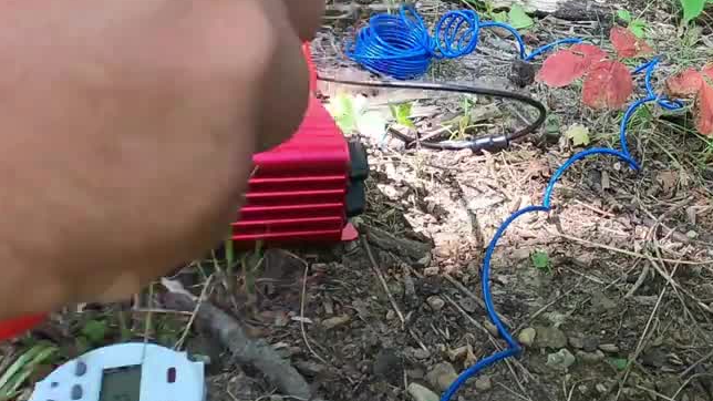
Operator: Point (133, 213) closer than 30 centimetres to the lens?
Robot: yep
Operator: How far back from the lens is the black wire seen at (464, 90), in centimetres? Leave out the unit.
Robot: 55.7
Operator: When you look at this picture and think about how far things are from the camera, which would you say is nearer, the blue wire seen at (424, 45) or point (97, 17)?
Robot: point (97, 17)
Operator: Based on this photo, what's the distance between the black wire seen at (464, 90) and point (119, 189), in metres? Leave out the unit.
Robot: 0.390
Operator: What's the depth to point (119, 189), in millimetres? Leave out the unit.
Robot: 172
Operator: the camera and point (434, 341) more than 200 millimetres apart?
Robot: yep
